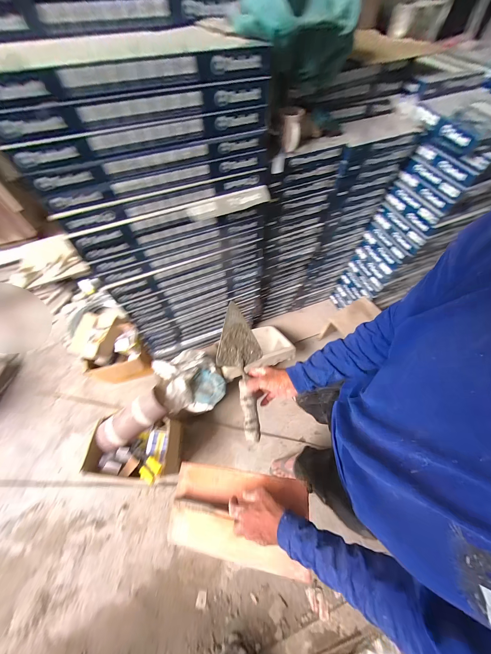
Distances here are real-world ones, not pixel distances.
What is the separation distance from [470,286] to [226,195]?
27.73 inches

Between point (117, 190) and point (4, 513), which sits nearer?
point (117, 190)

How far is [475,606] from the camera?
0.583 ft

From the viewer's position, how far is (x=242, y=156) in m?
0.687

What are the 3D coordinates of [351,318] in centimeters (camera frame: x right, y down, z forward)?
(60.2, -4.7, 131.6)

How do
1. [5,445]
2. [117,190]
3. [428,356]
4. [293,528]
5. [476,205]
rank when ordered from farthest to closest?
[5,445]
[476,205]
[117,190]
[293,528]
[428,356]

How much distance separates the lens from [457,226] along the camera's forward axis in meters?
1.077

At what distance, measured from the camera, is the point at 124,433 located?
1039 millimetres

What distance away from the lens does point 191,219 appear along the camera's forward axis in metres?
0.742

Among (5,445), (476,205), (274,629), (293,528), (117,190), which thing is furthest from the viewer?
(5,445)

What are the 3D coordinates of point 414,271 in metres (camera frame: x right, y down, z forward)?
(0.964, -0.317, 1.319)

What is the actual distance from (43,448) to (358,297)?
2045mm

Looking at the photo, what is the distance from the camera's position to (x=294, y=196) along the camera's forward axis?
90.3 centimetres

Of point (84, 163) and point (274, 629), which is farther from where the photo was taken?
point (274, 629)

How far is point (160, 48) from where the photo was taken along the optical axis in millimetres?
515

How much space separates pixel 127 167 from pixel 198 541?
0.913 m

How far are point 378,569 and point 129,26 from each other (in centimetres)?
115.4

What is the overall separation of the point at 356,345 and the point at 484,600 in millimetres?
330

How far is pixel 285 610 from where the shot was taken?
0.988m

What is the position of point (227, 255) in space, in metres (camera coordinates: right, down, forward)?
(-0.073, -0.289, 0.938)

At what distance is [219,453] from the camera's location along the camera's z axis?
123.2cm

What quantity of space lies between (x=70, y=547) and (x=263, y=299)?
1521 mm

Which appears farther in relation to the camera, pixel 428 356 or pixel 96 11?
pixel 96 11
